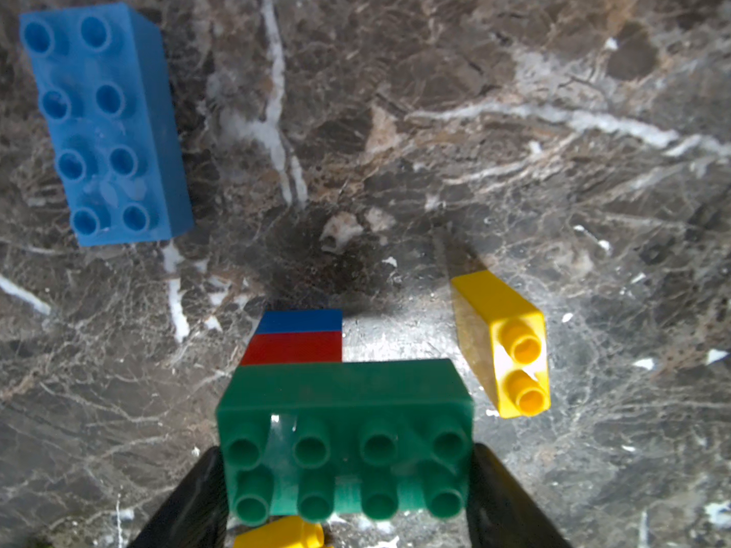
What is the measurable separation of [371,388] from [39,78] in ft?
0.416

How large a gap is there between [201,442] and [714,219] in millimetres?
225

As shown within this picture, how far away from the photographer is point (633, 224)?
0.137m

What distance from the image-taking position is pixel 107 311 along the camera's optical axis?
134mm

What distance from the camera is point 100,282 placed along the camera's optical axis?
13.0 centimetres

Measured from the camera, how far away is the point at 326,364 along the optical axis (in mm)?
98

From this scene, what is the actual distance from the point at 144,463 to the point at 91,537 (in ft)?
0.181

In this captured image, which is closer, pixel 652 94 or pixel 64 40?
pixel 64 40

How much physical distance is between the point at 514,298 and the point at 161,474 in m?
0.172

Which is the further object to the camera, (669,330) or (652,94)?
(669,330)

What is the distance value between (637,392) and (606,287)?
5.0 centimetres

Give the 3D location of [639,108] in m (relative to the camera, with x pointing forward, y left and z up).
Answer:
(0.126, -0.094, 0.054)

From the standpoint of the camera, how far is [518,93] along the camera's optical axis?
12.1cm

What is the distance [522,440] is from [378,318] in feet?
0.286

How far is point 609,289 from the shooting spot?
0.144 metres

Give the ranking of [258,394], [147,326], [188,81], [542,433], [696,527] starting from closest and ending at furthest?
[258,394]
[188,81]
[147,326]
[542,433]
[696,527]

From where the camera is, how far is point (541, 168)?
0.129 metres

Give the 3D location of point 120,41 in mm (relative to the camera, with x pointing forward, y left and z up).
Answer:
(91, 70, 62)

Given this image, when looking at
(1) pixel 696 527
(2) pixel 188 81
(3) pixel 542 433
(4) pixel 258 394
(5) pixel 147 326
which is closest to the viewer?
(4) pixel 258 394

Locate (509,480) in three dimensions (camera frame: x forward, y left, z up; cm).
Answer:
(8.0, -3.1, -4.3)

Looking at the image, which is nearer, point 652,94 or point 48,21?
point 48,21

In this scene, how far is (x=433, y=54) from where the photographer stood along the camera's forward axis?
0.116 m

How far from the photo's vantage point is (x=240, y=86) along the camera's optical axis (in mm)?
114
